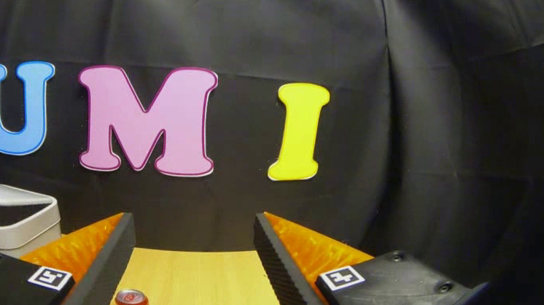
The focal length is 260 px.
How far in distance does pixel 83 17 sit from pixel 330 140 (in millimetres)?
819

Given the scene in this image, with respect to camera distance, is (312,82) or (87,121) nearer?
(87,121)

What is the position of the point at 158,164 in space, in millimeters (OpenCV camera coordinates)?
(-284, 40, 603)

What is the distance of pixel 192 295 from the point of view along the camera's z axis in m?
0.505

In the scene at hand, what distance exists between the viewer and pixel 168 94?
22.09 inches

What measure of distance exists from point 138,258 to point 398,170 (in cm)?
92.9

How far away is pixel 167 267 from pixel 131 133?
1.439 ft

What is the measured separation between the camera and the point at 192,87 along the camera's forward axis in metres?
0.580

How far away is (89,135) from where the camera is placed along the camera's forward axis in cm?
51.3

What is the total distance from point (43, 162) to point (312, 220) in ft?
2.784

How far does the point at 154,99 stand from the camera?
553 mm

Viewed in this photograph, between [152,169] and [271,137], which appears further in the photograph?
[271,137]

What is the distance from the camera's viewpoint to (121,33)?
481mm

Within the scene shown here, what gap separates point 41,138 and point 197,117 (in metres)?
0.435

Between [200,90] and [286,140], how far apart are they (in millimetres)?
284

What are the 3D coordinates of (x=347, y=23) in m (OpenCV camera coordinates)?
(0.293, -0.460, 0.736)

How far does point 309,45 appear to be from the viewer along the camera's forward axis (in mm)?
687

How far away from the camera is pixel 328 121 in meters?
0.761

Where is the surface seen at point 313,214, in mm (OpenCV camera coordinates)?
(149, 233, 826)

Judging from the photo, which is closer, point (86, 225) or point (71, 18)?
point (71, 18)

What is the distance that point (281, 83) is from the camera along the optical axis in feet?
2.206
